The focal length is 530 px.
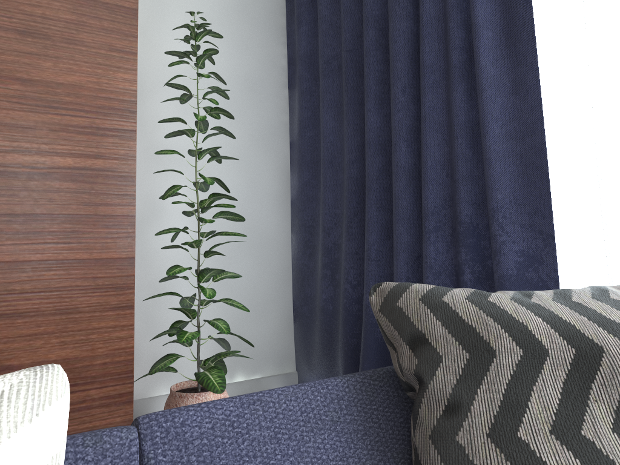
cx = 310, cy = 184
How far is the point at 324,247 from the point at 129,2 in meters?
1.56

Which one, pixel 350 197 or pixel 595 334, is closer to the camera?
pixel 595 334

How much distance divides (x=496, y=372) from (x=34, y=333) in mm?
1182

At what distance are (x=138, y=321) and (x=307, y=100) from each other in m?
1.44

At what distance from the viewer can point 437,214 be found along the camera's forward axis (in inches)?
84.0

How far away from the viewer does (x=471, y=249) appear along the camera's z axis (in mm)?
2017

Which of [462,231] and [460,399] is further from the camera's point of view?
[462,231]

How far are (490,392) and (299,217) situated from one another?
2.26 m

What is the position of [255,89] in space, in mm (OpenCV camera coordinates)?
(-309, -544, 3049)

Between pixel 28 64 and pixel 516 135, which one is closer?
pixel 28 64

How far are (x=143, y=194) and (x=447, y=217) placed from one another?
4.80 ft

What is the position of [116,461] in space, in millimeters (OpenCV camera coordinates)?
(-215, 308, 595)

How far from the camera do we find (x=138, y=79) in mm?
2684

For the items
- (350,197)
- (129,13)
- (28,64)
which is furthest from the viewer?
(350,197)

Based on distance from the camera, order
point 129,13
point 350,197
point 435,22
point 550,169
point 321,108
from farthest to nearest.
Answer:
point 321,108 → point 350,197 → point 435,22 → point 550,169 → point 129,13

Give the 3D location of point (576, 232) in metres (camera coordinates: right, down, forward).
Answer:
(0.87, 0.16, 1.76)

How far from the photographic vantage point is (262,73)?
308cm

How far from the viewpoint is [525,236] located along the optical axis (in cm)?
184

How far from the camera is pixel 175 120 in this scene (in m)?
2.25

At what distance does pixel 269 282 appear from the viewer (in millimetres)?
2969

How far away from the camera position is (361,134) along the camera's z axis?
262 cm

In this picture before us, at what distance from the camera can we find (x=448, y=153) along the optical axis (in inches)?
84.1

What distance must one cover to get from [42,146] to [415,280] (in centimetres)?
151
